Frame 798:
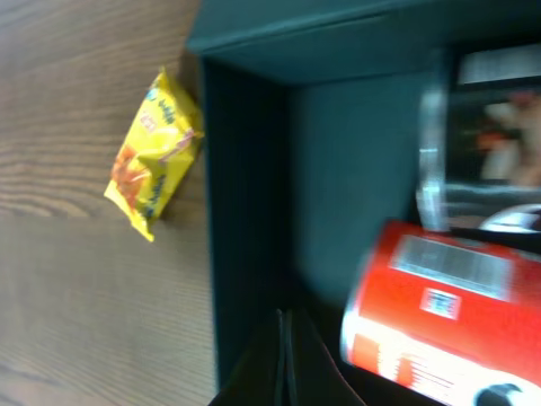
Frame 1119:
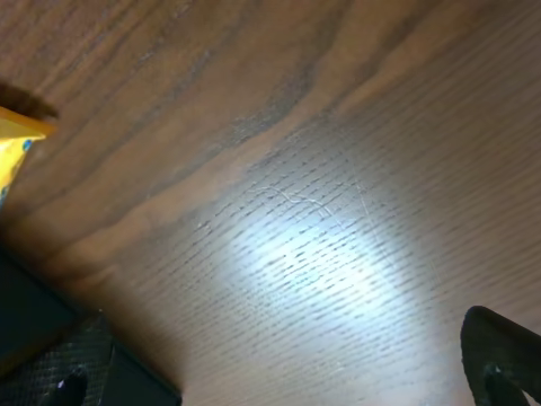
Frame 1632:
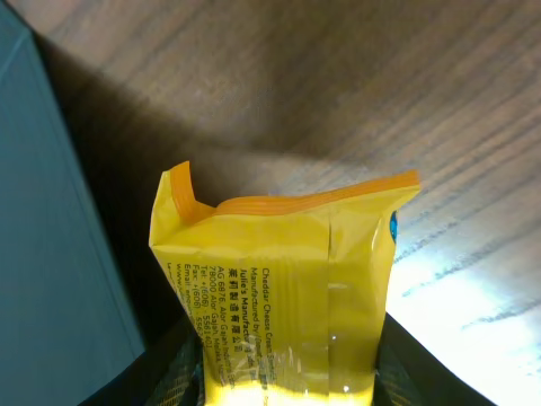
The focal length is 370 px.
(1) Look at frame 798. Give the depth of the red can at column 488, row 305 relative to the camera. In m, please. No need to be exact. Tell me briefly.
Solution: Maybe 0.12 metres.
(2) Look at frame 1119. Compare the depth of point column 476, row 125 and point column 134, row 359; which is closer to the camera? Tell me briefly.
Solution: Point column 476, row 125 is in front.
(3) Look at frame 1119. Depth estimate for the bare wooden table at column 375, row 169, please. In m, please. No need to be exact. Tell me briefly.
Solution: Close to 0.17 metres.
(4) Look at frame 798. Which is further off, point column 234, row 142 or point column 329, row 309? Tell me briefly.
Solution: Point column 329, row 309, I'd say.
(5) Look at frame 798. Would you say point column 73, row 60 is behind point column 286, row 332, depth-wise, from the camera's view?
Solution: yes
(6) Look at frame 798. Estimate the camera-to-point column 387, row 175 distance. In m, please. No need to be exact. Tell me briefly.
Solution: Roughly 0.19 metres from the viewpoint.
